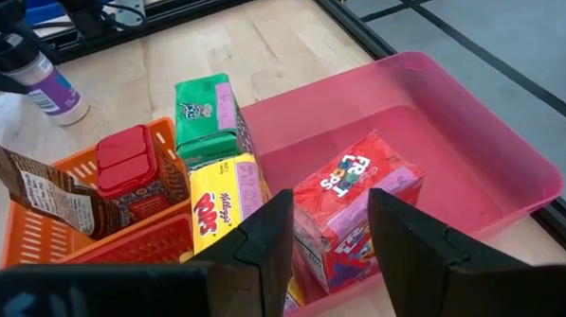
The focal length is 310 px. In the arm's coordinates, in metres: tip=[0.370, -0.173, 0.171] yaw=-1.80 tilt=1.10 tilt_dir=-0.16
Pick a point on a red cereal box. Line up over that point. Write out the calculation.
Red cereal box: at (356, 203)
Spot straight below the gripper: (340, 291)
Gap right in the picture ≈ 0.011 m
Gap up in the picture ≈ 0.022 m
Picture right, in the arm's axes = (cos(yaw), sin(yaw)) = (cos(-1.80), sin(-1.80)) = (-0.227, -0.974)
Picture up, in the arm's axes = (-sin(yaw), cos(yaw)) = (0.974, -0.227)
Move = gap right * picture right + gap up * picture up = 0.011 * (-0.227, -0.974) + 0.022 * (0.974, -0.227) = (0.019, -0.016) m
Goal = tip + move = (0.370, -0.173) + (0.019, -0.016) = (0.389, -0.189) m
Distance to move = sqrt(0.019^2 + (-0.016)^2) = 0.025 m
Already lined up (within 0.02 m)? 0.025 >= 0.02, so no
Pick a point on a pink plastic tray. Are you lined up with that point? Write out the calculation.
Pink plastic tray: at (488, 156)
Spot straight below the gripper: (340, 291)
Gap right in the picture ≈ 0.140 m
Gap up in the picture ≈ 0.118 m
Picture right, in the arm's axes = (cos(yaw), sin(yaw)) = (cos(-1.80), sin(-1.80)) = (-0.227, -0.974)
Picture up, in the arm's axes = (-sin(yaw), cos(yaw)) = (0.974, -0.227)
Move = gap right * picture right + gap up * picture up = 0.140 * (-0.227, -0.974) + 0.118 * (0.974, -0.227) = (0.083, -0.163) m
Goal = tip + move = (0.370, -0.173) + (0.083, -0.163) = (0.453, -0.336) m
Distance to move = sqrt(0.083^2 + (-0.163)^2) = 0.183 m
Lined up (within 0.02 m)? 0.183 >= 0.02, so no
